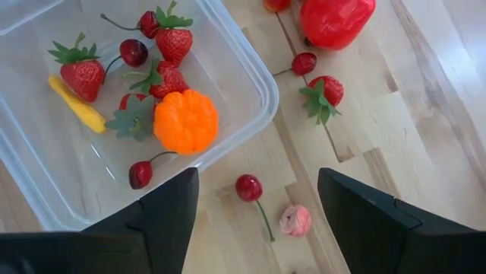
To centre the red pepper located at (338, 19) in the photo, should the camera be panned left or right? right
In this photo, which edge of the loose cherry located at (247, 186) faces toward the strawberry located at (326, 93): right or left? right
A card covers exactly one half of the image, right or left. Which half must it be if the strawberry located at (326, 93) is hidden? right
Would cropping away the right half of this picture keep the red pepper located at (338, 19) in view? no
